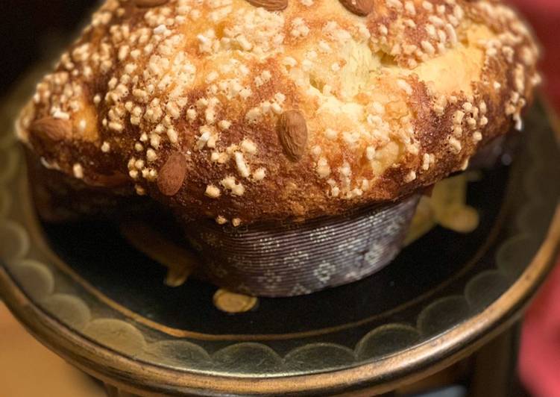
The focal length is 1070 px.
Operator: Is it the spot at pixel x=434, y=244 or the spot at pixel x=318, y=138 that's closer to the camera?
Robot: I'd say the spot at pixel x=318, y=138.
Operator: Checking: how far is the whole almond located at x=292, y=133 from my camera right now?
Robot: Depth: 0.468 meters.
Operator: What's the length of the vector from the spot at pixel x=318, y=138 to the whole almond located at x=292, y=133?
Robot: It comes to 0.013 meters.
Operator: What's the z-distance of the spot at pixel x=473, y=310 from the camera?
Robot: It's 0.516 meters away.
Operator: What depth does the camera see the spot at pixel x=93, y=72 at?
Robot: Approximately 0.527 meters.
